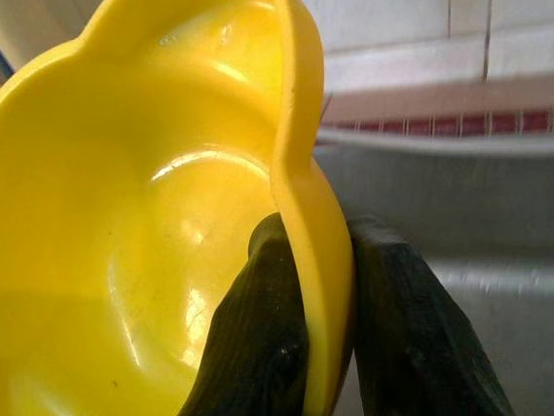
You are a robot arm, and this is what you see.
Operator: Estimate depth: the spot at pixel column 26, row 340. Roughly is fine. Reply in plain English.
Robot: The distance from the camera to the spot at pixel column 26, row 340 is 13 cm.
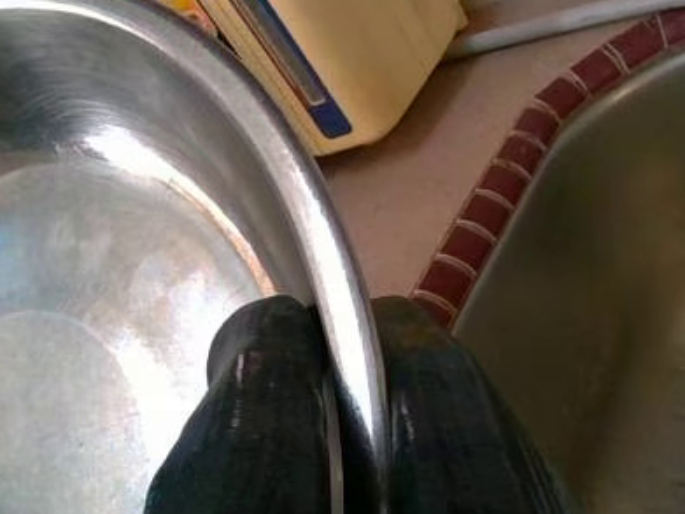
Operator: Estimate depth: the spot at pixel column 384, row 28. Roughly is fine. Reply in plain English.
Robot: The distance from the camera to the spot at pixel column 384, row 28 is 33 cm.
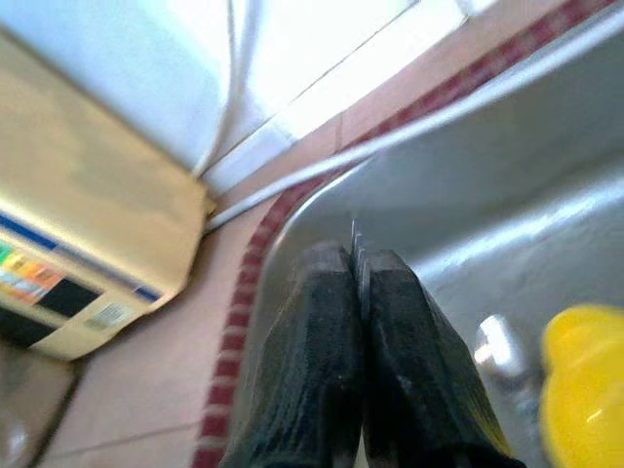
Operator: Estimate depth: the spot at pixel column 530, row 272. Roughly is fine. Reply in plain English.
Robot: The distance from the camera to the spot at pixel column 530, row 272 is 31 cm.
